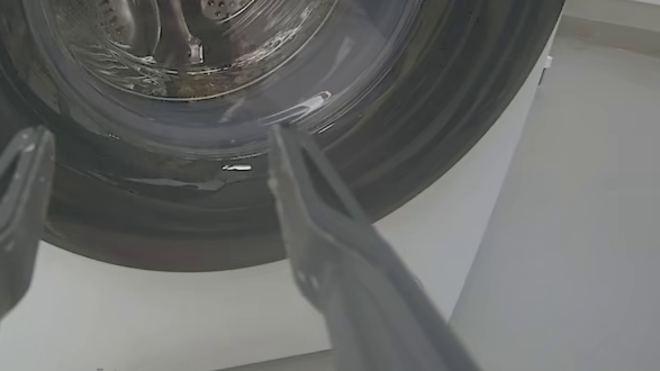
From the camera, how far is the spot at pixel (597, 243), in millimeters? 975 mm
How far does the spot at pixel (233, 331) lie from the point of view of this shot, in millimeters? 623 mm
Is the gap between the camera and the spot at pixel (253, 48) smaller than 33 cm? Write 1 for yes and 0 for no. 0
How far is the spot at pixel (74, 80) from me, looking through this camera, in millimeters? 388 mm
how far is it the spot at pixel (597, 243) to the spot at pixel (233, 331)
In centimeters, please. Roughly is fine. 61 cm
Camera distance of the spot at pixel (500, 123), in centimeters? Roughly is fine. 59 cm
